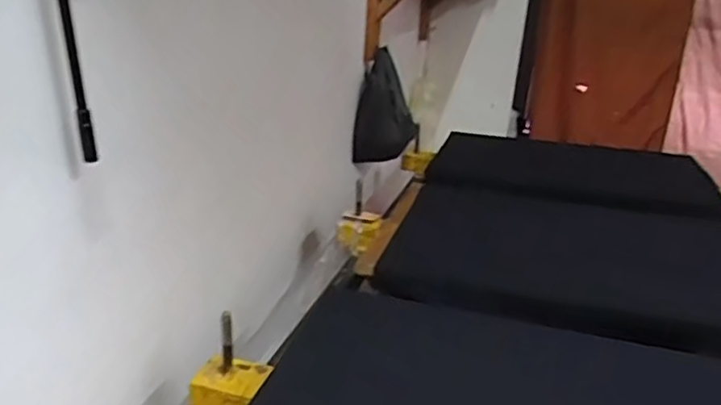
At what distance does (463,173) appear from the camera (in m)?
1.32

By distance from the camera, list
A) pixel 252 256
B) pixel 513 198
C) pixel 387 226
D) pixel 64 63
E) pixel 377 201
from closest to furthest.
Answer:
pixel 64 63 < pixel 387 226 < pixel 252 256 < pixel 513 198 < pixel 377 201

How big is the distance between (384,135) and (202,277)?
1.767 ft

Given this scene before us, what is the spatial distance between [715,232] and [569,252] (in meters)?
0.27

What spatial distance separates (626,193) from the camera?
50.53 inches

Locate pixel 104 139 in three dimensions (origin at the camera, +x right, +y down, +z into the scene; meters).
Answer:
(-0.398, -0.097, 0.982)

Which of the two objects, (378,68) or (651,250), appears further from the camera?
(378,68)

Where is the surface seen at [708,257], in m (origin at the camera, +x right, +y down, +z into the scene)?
(0.664, 0.105, 1.206)

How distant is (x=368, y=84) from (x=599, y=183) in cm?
53.6

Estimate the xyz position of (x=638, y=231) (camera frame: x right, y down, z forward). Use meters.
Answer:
(0.544, 0.056, 1.238)

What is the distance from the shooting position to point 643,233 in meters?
1.24

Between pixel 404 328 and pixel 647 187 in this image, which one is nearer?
pixel 404 328

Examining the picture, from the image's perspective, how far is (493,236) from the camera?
4.512 feet

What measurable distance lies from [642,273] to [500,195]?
322 millimetres

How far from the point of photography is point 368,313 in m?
0.82

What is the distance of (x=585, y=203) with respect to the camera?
1.25m

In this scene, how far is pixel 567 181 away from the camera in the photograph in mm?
1277

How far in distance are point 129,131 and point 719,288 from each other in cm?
111.6

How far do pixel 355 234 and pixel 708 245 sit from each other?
66.5 cm

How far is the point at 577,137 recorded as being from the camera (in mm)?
2151

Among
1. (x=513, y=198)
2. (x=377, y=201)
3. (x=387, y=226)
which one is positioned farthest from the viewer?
(x=377, y=201)

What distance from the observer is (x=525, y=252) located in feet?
4.44

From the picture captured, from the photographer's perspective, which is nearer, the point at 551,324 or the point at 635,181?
the point at 551,324
